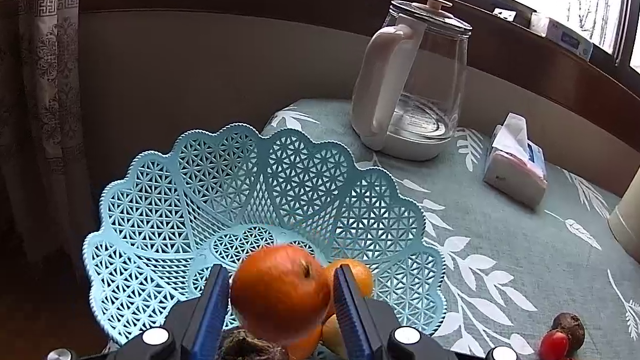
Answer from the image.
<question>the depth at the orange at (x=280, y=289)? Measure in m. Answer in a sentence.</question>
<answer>The camera is separated from the orange at (x=280, y=289) by 0.101 metres.</answer>
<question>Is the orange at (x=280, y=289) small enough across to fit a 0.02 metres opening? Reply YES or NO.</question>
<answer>NO.</answer>
